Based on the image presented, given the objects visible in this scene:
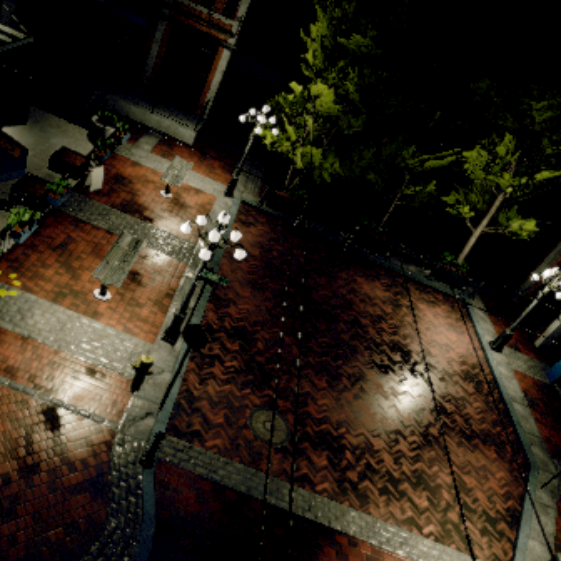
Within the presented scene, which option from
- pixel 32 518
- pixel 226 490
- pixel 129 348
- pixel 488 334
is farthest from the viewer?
pixel 488 334

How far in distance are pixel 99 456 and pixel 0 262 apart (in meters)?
5.61

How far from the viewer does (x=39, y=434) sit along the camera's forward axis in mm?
9312

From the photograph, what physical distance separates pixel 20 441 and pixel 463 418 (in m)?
11.8

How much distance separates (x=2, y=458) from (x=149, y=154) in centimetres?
1388

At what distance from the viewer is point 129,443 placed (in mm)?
10028

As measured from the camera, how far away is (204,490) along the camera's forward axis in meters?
10.2

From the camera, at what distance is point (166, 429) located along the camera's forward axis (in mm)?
10831

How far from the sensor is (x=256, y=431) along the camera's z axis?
11887mm

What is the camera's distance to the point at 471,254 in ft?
86.5

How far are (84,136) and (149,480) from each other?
545 inches

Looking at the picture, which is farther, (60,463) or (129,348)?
(129,348)

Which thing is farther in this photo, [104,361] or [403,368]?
[403,368]

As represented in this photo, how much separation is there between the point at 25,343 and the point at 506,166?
692 inches

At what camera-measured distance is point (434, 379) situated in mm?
16701

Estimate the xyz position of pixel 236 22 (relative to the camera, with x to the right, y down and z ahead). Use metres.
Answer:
(-1.91, -10.81, 21.98)

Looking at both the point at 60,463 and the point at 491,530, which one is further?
the point at 491,530

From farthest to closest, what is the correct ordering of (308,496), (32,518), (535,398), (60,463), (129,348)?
(535,398) > (129,348) > (308,496) > (60,463) > (32,518)

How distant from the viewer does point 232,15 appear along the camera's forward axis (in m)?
20.7

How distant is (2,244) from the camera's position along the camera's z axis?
41.4 ft

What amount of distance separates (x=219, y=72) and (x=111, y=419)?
17491 millimetres

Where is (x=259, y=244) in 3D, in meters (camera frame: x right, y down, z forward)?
(-0.79, -1.26, 18.57)

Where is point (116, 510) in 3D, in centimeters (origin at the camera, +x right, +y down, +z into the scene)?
(-285, 393, 903)
